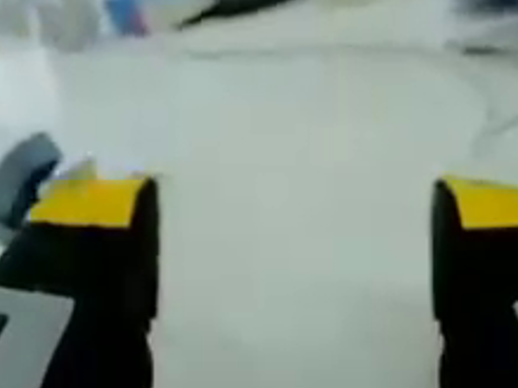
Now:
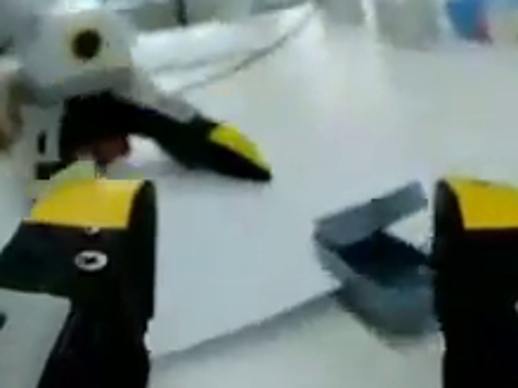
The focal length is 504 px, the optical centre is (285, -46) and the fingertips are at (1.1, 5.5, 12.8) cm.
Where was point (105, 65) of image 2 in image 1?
out of view
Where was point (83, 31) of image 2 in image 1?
out of view
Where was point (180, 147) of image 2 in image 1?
out of view
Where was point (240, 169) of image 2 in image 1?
out of view
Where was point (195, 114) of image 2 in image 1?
out of view
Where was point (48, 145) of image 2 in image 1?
out of view
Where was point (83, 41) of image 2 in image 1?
out of view
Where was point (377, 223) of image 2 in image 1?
[27, 187]
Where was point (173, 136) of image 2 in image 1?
out of view
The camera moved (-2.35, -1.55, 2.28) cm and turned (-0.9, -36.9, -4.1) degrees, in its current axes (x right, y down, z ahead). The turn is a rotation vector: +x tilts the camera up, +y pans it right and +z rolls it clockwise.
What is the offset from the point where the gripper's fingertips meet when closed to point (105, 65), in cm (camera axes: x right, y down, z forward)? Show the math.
Same point in image 1: out of view, so can't triangulate
Depth by eye ≈ 31.3 cm
Right of the camera ≈ -11.9 cm
Down from the camera ≈ 7.3 cm
Offset = (right, down, depth) − fingertips = (-11.9, 7.3, 31.3) − (1.1, 5.5, 12.8) = (-13.0, 1.8, 18.5) cm
Between the fingers? no
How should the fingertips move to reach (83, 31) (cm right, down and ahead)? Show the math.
Same point in image 1: out of view, so can't triangulate
Depth by eye ≈ 30.4 cm
Right of the camera ≈ -13.0 cm
Down from the camera ≈ 5.0 cm
Offset = (right, down, depth) − fingertips = (-13.0, 5.0, 30.4) − (1.1, 5.5, 12.8) = (-14.1, -0.5, 17.6) cm
Between the fingers? no
